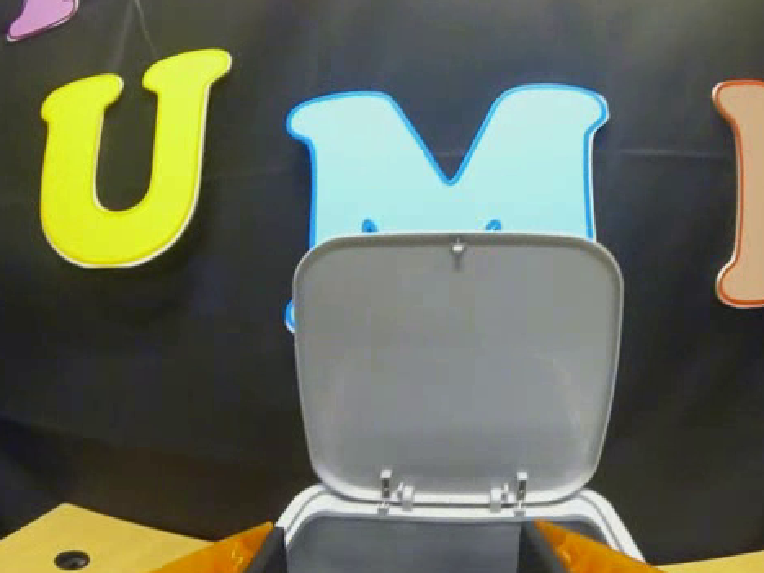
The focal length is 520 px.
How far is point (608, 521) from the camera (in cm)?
28.2
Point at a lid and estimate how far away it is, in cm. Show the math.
Location: (457, 324)
Edge pixels: (297, 368), (614, 368)
Apparent size = 614 - 297 = 317 px
Physical size ≈ 19.2 cm
Distance = focal length × physical size / apparent size = 520 × 19.2 / 317 = 31.5 cm
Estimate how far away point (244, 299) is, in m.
0.561
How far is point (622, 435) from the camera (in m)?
0.541
